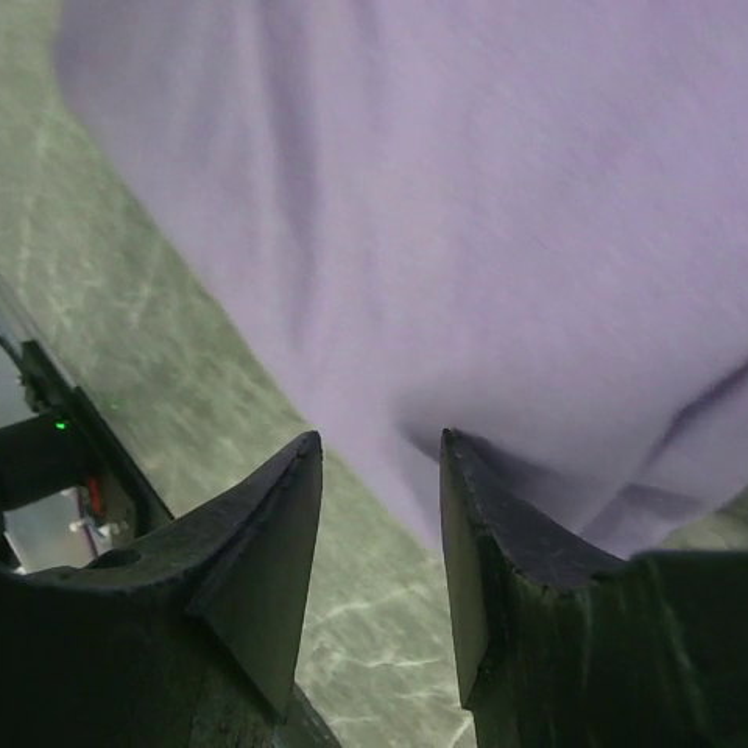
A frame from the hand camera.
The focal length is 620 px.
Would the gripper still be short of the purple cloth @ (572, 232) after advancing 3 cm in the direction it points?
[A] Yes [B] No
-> B
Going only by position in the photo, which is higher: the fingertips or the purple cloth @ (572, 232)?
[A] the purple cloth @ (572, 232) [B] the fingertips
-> A
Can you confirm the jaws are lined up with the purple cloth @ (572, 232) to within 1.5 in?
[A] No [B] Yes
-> A
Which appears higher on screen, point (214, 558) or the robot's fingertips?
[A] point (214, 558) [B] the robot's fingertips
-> B
